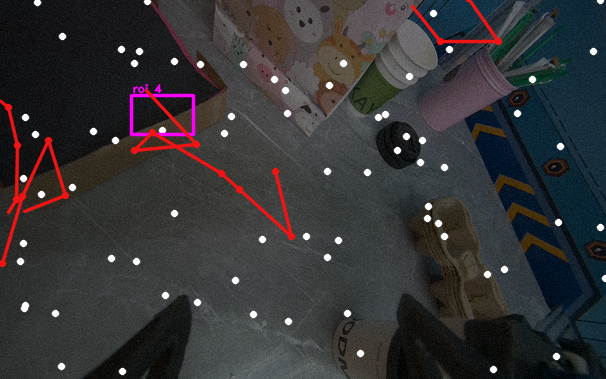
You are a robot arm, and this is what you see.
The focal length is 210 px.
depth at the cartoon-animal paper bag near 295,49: 26.4 centimetres.
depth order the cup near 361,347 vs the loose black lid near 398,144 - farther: The loose black lid.
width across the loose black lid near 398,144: 8.9 centimetres.
